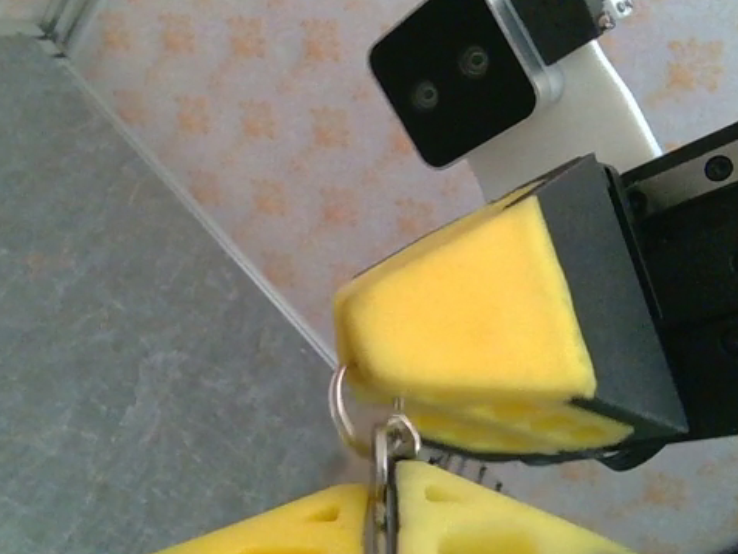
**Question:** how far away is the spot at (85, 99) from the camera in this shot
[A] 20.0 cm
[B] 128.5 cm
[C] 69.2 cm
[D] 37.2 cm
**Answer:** [C]

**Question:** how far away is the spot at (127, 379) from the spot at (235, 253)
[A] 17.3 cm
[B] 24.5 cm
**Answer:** [B]

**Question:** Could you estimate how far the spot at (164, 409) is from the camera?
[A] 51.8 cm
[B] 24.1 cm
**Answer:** [A]

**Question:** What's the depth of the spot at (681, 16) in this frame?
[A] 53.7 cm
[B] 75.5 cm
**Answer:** [A]

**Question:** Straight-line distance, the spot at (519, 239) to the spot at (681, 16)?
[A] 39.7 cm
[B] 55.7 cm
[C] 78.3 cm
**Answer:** [B]

